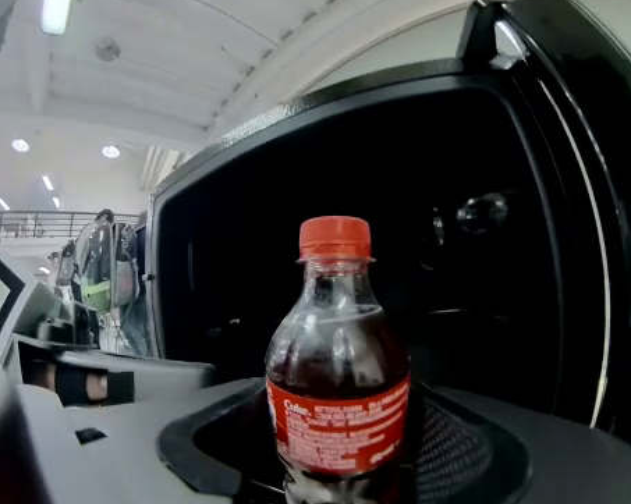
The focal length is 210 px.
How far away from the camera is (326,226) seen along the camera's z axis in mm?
74

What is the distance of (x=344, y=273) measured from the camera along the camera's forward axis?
7.4cm

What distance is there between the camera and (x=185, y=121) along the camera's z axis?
2190 mm

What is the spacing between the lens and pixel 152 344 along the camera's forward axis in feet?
0.644

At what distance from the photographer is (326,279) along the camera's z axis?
75 mm

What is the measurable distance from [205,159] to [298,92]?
197.8 centimetres

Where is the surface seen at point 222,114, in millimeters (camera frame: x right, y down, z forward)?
(-1055, -1527, 2103)

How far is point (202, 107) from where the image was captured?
2.046m

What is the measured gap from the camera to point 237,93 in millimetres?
1880

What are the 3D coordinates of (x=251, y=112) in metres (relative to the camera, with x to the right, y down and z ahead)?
(-0.633, -1.340, 1.845)

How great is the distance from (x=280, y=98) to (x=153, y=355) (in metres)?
2.183

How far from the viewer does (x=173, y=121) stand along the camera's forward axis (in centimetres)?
210.8
